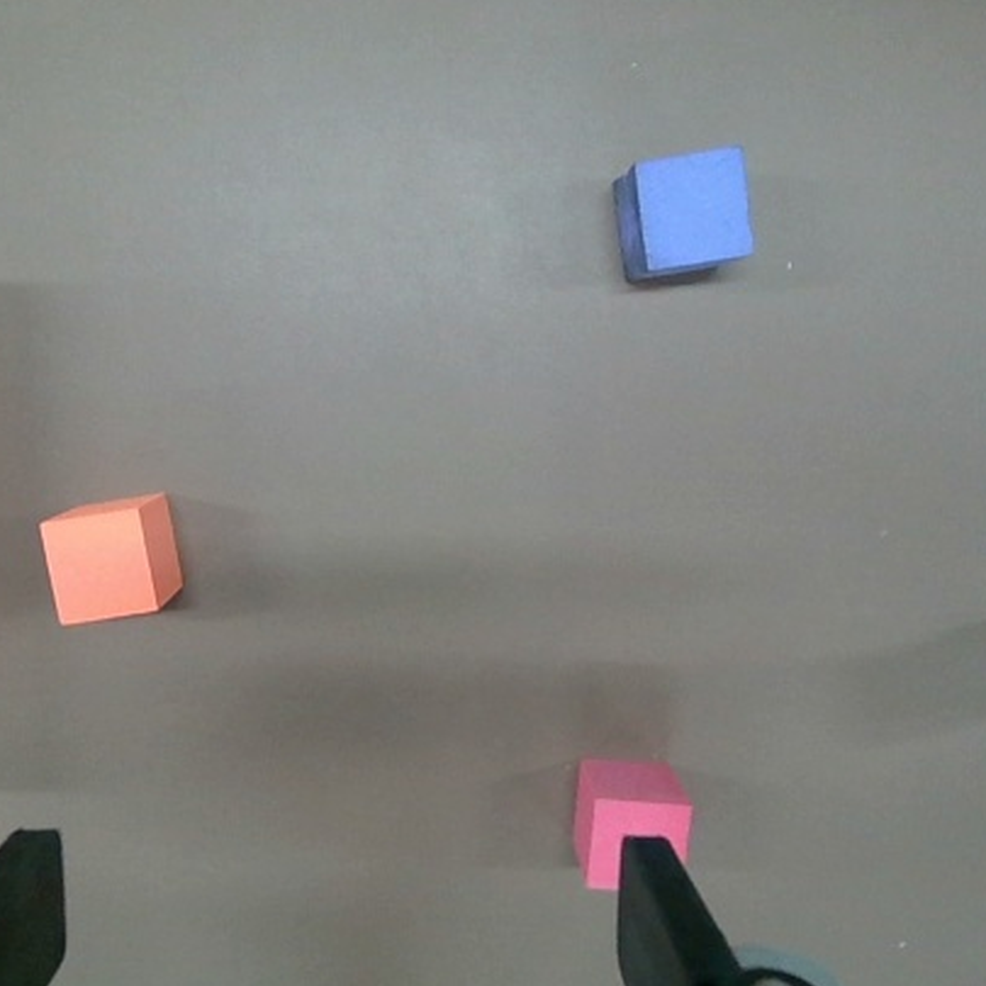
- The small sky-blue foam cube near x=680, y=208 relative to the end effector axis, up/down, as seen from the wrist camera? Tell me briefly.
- 18.9 cm up in the wrist view.
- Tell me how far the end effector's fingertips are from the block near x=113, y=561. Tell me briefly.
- Roughly 41.4 cm.
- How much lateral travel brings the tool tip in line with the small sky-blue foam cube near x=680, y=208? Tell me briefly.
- 15.9 cm right to line up with the small sky-blue foam cube near x=680, y=208.
